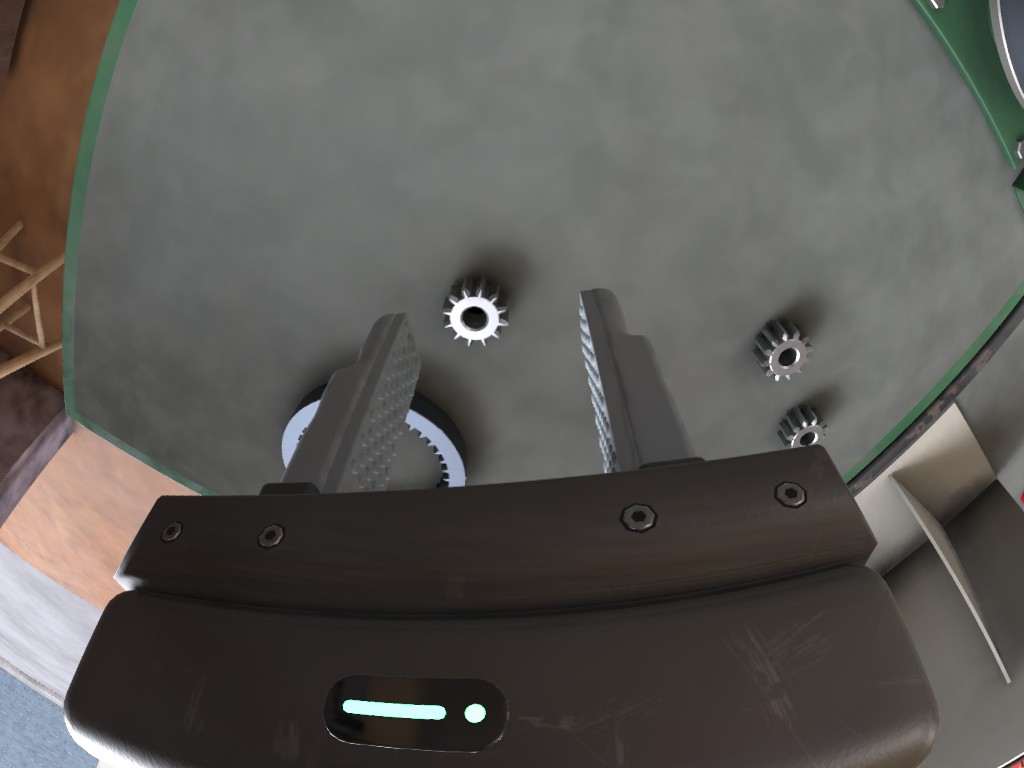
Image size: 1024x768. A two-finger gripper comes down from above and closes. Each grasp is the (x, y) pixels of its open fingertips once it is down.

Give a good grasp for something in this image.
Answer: [[423, 297], [529, 314]]

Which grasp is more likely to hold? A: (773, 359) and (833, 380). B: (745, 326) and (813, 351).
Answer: B

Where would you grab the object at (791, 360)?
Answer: [[743, 373], [813, 314]]

